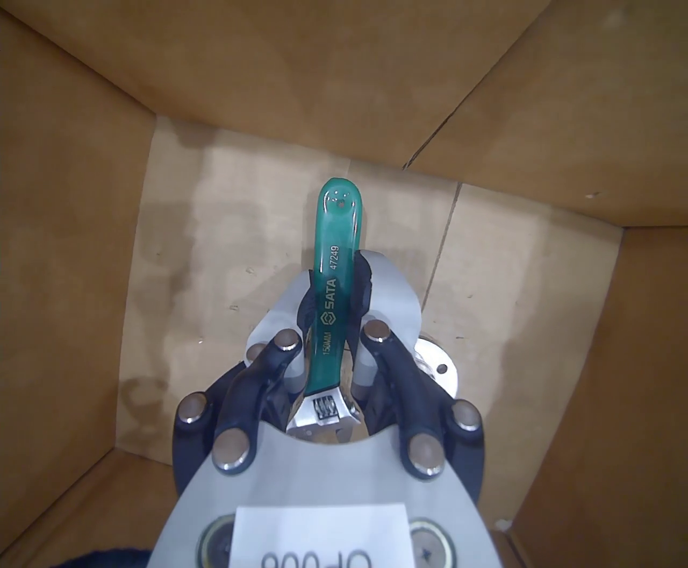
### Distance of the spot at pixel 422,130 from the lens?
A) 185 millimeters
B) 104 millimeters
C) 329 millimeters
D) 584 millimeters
B) 104 millimeters

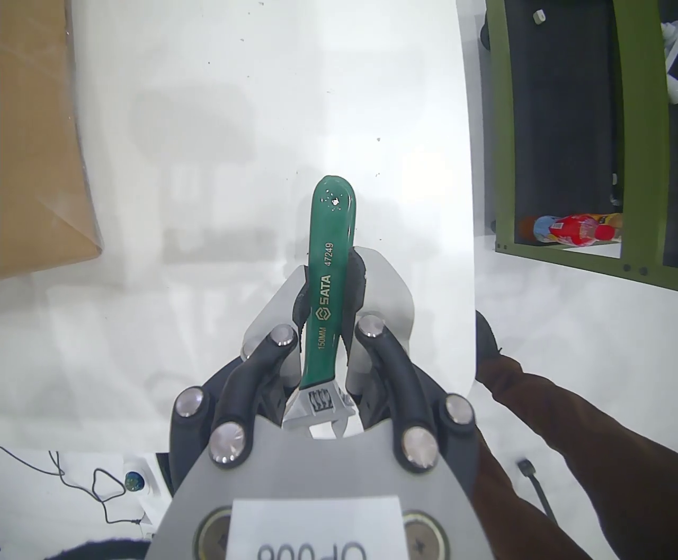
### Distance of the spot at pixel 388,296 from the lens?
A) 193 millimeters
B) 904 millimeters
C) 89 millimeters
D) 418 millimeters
C) 89 millimeters

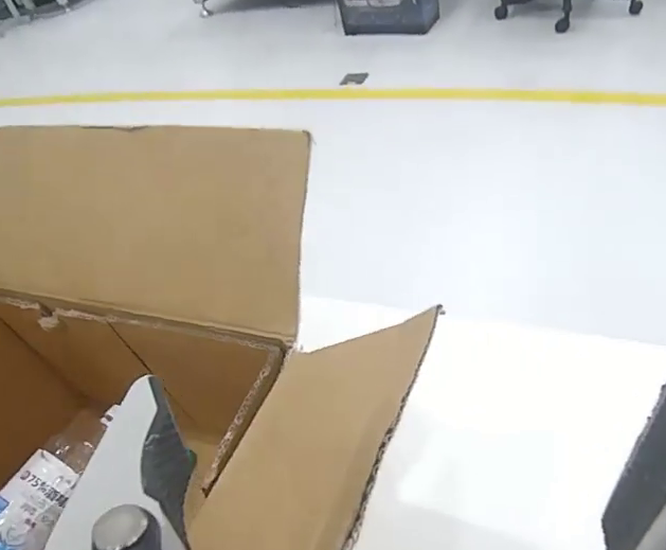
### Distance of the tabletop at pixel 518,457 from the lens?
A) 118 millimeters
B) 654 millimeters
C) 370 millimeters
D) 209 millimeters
C) 370 millimeters

